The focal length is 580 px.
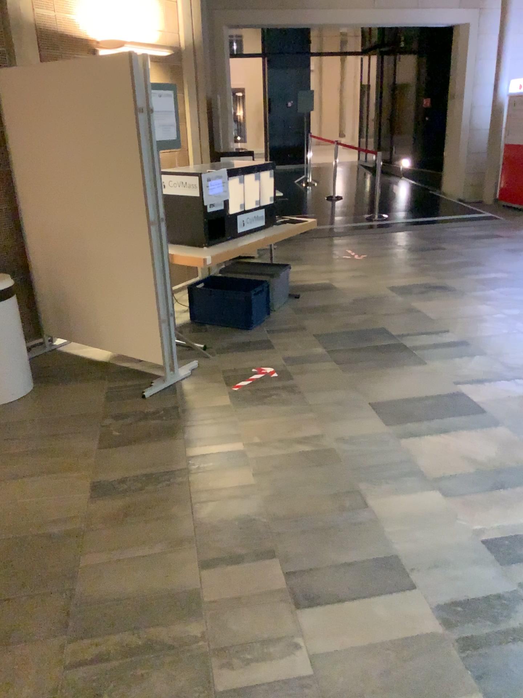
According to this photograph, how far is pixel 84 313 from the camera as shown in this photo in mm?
3996

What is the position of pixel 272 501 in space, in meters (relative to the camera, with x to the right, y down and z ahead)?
(0.05, 0.71, 2.55)

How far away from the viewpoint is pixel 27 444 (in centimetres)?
310

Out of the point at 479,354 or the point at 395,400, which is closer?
the point at 395,400

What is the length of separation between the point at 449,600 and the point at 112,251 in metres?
2.70

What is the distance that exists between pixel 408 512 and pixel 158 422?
1488mm

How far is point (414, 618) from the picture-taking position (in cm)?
191

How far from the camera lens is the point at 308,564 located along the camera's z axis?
7.12 ft

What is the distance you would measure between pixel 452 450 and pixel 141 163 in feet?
7.43

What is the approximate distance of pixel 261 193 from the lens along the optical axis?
481 centimetres

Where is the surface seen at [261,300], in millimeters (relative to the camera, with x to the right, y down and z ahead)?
(10, -348, 4852)

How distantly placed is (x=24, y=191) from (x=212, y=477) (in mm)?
2449

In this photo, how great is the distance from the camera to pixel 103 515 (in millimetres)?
2496

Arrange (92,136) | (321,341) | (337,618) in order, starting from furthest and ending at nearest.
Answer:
(321,341) → (92,136) → (337,618)

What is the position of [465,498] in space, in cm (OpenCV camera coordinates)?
(89, 68, 251)

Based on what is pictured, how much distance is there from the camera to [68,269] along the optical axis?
3.94 meters

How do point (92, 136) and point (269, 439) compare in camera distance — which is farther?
point (92, 136)

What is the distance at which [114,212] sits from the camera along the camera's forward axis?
11.5 feet

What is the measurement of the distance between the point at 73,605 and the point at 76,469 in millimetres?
913

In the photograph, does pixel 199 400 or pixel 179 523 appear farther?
pixel 199 400

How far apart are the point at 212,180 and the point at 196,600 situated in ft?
10.1

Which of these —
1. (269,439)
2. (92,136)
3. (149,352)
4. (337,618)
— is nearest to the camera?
(337,618)

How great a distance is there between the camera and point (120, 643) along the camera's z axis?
1.87 m
